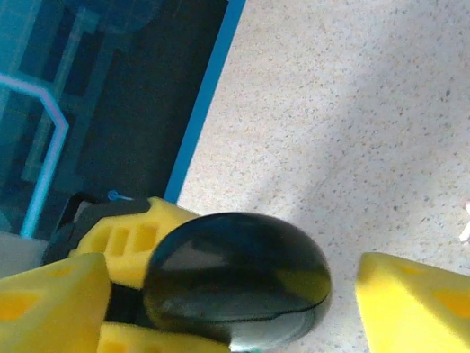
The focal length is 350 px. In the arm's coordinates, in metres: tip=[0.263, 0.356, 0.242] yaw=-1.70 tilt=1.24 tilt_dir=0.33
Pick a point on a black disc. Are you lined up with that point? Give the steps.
Black disc: at (239, 268)
Where the gripper would land, going straight down: (232, 271)
Error right in the picture ≈ 0.018 m
Error up in the picture ≈ -0.003 m
Picture right, in the arm's axes = (cos(yaw), sin(yaw)) = (cos(-1.70), sin(-1.70)) = (-0.129, -0.992)
Picture up, in the arm's axes = (-sin(yaw), cos(yaw)) = (0.992, -0.129)
Move = error right * picture right + error up * picture up = 0.018 * (-0.129, -0.992) + (-0.003) * (0.992, -0.129) = (-0.005, -0.017) m
Target = tip + move = (0.263, 0.356) + (-0.005, -0.017) = (0.258, 0.339) m
Length of the move = sqrt((-0.005)^2 + (-0.017)^2) = 0.018 m
Lined up (within 0.02 m)? 0.018 < 0.02, so yes
